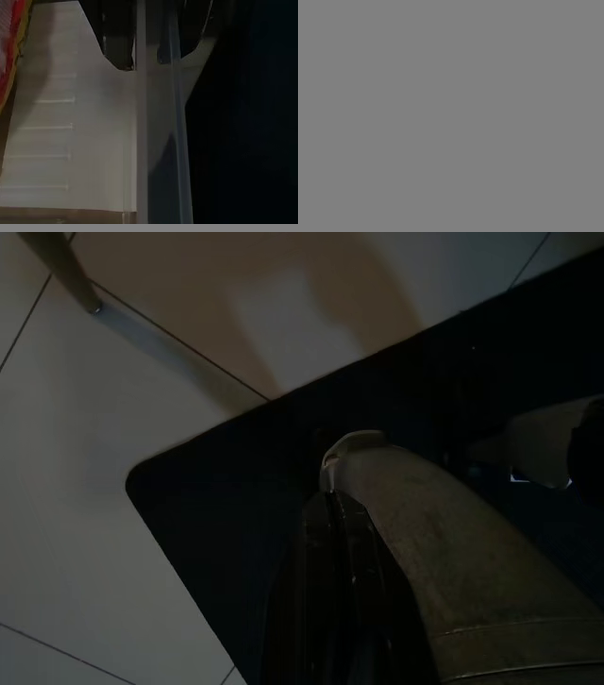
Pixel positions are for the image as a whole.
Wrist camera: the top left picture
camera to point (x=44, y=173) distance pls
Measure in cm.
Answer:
15 cm
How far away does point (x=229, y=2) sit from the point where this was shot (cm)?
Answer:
7 cm
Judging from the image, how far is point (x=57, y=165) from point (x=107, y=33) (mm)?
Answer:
74 mm
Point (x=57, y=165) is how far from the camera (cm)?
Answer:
15 cm
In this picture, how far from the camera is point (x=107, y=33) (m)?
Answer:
0.10 m
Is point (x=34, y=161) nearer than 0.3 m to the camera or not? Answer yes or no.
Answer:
Yes
